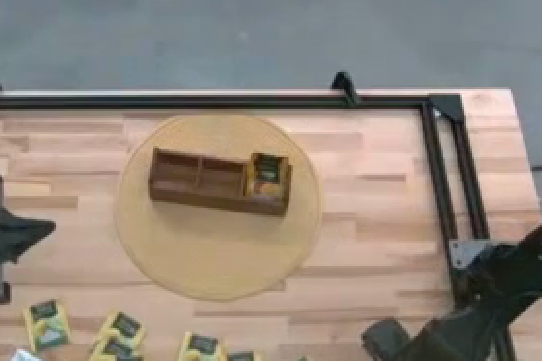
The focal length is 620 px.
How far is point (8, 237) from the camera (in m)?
0.844
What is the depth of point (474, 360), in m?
0.701
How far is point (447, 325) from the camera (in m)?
0.713
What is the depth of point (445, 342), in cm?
71.4
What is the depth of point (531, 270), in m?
0.671
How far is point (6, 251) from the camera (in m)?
0.844
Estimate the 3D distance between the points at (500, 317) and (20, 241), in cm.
60.3
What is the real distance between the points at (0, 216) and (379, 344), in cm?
55.9
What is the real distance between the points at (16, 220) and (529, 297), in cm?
64.2
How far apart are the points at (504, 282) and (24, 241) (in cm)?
60.5
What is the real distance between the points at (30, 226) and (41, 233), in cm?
2.0
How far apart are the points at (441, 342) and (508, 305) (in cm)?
8.3
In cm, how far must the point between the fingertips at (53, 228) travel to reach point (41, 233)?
1.8
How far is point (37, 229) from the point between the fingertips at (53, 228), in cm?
2.2
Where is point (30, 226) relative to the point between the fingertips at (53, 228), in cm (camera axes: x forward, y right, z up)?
-0.7, -3.1, 0.3
